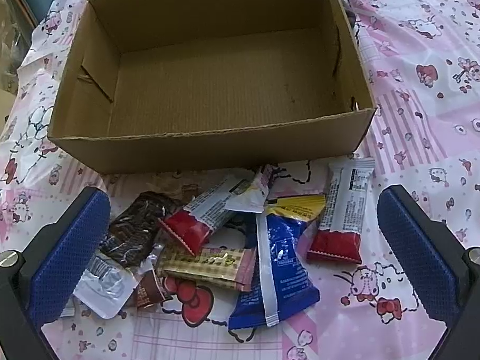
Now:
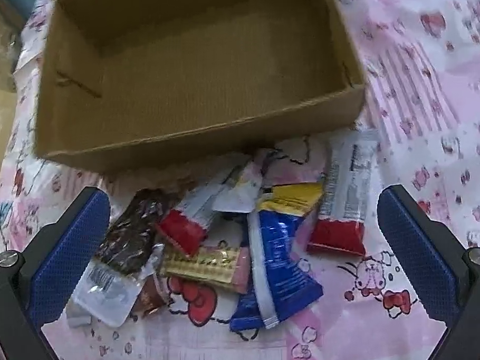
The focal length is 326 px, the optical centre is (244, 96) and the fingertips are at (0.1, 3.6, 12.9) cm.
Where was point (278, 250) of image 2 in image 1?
[285, 249]
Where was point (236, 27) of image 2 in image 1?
[250, 56]
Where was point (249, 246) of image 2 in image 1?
[255, 247]
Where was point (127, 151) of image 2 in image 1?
[141, 146]
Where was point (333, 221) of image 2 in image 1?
[332, 231]
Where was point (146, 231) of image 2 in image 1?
[148, 229]
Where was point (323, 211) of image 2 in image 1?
[323, 223]
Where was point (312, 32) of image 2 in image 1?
[321, 70]
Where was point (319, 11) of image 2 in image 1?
[329, 52]
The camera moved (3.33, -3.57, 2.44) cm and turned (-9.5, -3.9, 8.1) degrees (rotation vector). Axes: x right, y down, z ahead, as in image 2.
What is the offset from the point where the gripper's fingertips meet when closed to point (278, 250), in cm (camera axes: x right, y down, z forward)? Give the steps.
Match in image 1: (285, 249)
Lens distortion: noticeable, but triangulation still works here
Corrected for the turn = (285, 249) rotated by (9.5, 3.9, -8.1) degrees = (321, 181)
Parallax in y = 181 - 250 = -69 px
Pixels from centre = 181 - 96 = 85 px
Depth = (focal length * move down - pixels from centre * move ahead) / parallax = (326 * (-3.57) - 85 * 2.44) / (-69) = (-1163.82 - 207.4) / (-69) = -1371.22 / (-69) = 19.9 cm
Right of the camera: about 2.3 cm
Down from the camera: about 10.3 cm
Offset = (right, down, depth) - fingertips = (2.3, 10.3, 19.9) - (0.1, 3.6, 12.9) = (2.2, 6.7, 7.0) cm
Is that point where the fingertips would close? no
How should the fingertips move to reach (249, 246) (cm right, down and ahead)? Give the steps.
Match in image 1: (255, 247)
Lens distortion: noticeable, but triangulation still works here
Corrected for the turn = (255, 247) rotated by (9.5, 3.9, -8.1) degrees = (292, 182)
Parallax in y = 182 - 246 = -64 px
Pixels from centre = 182 - 96 = 86 px
Depth = (focal length * move down - pixels from centre * move ahead) / parallax = (326 * (-3.57) - 86 * 2.44) / (-64) = (-1163.82 - 209.84) / (-64) = -1373.66 / (-64) = 21.5 cm
Right of the camera: about 0.3 cm
Down from the camera: about 10.8 cm
Offset = (right, down, depth) - fingertips = (0.3, 10.8, 21.5) - (0.1, 3.6, 12.9) = (0.2, 7.2, 8.6) cm
Is that point where the fingertips would close? no
